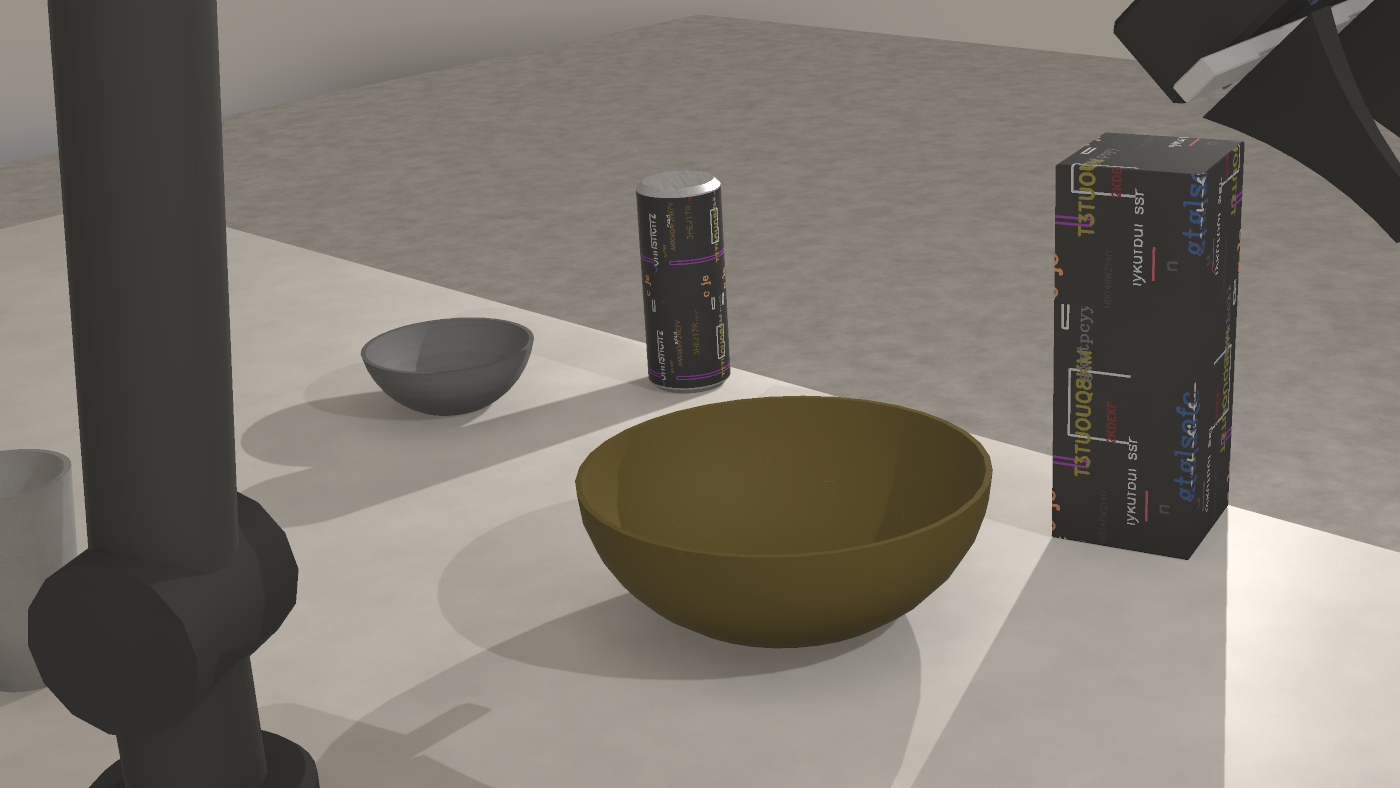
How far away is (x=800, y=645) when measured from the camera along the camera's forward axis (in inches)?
33.85

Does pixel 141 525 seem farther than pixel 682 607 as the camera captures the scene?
No

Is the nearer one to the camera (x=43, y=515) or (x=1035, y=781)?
(x=1035, y=781)

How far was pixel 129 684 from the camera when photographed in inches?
26.61

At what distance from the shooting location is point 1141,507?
3.112ft

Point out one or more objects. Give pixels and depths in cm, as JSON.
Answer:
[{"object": "bowl", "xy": [785, 506], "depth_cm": 98.3}, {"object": "box", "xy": [1145, 340], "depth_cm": 91.8}]

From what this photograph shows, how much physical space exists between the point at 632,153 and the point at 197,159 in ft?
14.969

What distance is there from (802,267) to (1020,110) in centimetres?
160.1

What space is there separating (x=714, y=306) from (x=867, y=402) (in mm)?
240

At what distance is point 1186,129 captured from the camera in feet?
16.619

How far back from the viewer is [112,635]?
670mm

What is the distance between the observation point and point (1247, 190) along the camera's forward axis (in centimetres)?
444.8

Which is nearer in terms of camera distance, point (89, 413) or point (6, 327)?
point (89, 413)

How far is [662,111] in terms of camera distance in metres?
5.652

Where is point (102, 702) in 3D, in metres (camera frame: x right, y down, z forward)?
(-0.214, 0.111, 0.682)

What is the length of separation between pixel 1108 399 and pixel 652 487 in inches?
9.11

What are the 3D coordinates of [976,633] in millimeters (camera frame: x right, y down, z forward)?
(129, 112, 886)

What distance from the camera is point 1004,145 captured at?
16.426 ft
